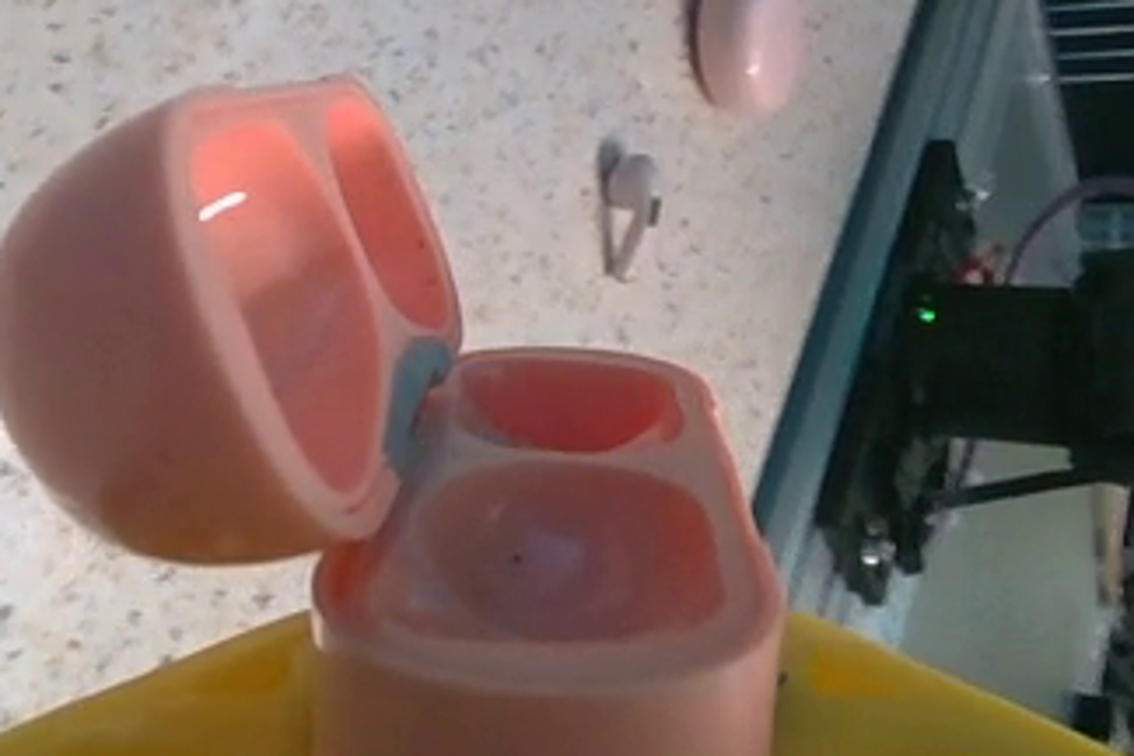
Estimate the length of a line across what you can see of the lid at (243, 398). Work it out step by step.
Actual span: about 2.2 cm
Endpoints: (148, 112), (296, 554)
Span in pixels = sqrt((296 - 148)^2 + (554 - 112)^2) = 466 px
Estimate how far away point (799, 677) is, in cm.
7.7
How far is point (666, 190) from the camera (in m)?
0.384
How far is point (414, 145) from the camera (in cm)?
28.5
